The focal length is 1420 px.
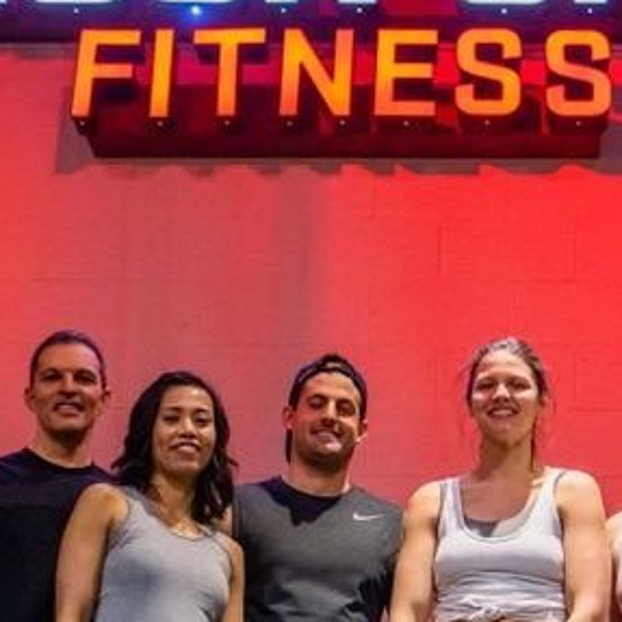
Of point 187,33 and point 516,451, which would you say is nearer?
point 516,451

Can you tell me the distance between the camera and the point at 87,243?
4.88 metres

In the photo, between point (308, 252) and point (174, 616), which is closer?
point (174, 616)

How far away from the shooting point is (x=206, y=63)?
498 cm

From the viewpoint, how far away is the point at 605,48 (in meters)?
4.82

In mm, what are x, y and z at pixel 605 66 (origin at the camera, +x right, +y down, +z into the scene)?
(1016, -844, 4831)

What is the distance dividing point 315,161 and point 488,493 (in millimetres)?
2040

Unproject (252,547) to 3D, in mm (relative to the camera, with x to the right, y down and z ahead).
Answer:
(-129, 524, 3150)

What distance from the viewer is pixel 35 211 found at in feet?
16.2

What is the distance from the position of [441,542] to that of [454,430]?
57.9 inches

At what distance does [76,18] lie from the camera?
5167mm

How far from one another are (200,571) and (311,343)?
5.90 feet

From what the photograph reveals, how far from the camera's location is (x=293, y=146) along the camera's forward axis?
494 centimetres

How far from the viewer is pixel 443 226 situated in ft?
15.7

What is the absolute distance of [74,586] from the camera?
2.89 m

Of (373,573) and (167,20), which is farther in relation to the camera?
(167,20)

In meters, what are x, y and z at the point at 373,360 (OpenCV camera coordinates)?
(0.21, 0.16, 4.64)

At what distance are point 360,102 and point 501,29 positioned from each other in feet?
1.86

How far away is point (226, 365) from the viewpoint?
4.67 m

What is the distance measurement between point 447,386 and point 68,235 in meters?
1.41

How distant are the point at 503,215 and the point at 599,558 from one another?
199cm
